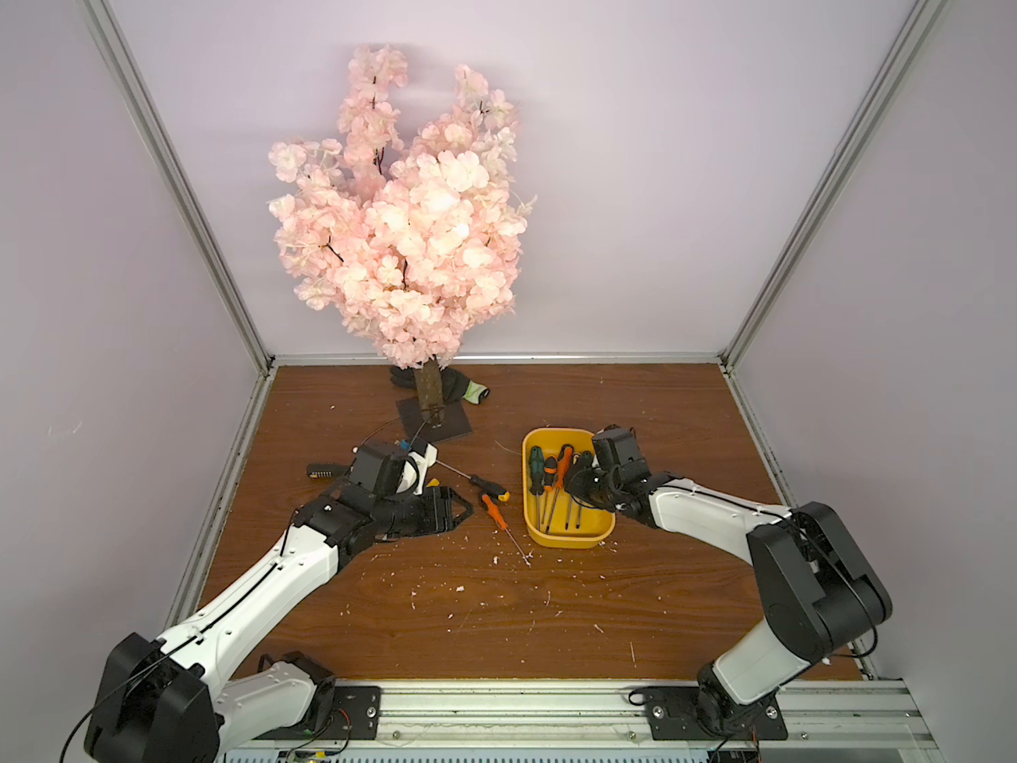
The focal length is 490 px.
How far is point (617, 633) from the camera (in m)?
0.828
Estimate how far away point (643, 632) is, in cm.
82.7
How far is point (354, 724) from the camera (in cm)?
74.2
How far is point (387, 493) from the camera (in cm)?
64.8
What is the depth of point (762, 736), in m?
0.724
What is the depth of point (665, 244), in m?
1.074
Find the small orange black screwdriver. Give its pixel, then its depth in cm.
(549, 470), 100.3 cm
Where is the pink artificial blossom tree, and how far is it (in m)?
(414, 237), 0.623 m
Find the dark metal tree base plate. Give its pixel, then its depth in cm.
(454, 423), 111.3 cm
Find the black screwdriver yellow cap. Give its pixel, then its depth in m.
(504, 497), 0.966 m
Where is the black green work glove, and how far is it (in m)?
(456, 387), 1.157 m
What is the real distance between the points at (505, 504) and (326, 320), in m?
0.494
